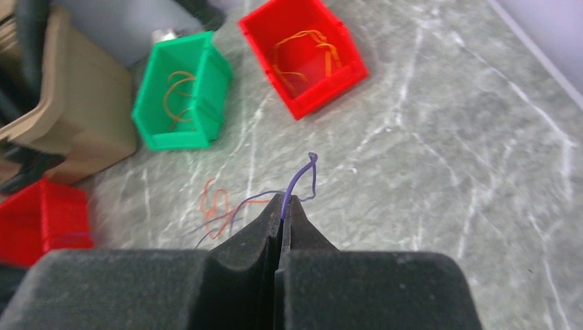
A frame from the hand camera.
In camera coordinates, the point at (27, 30) has a depth of 18 inches.
Of the point at (460, 41) and the point at (95, 27), the camera is farther from the point at (95, 27).
The point at (416, 201) has a depth from the camera of 14 inches.
Relative to the camera, the point at (18, 90) sits at a depth of 20 inches.
Measured from the camera, the point at (212, 242) is 17 inches away.
The point at (133, 141) appears at a camera distance of 21 inches.
